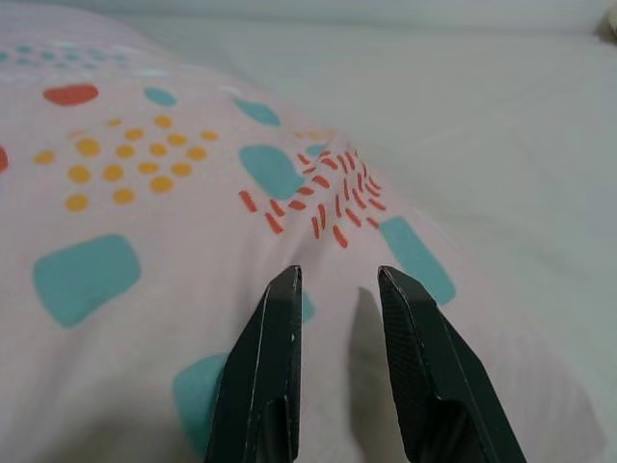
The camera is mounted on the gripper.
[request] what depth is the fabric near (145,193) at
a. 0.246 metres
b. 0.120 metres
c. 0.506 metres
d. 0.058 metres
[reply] b. 0.120 metres
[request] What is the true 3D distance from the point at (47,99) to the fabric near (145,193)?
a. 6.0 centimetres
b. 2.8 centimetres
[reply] a. 6.0 centimetres
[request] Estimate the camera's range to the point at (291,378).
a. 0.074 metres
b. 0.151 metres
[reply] a. 0.074 metres
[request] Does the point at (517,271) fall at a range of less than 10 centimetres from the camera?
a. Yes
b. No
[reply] b. No
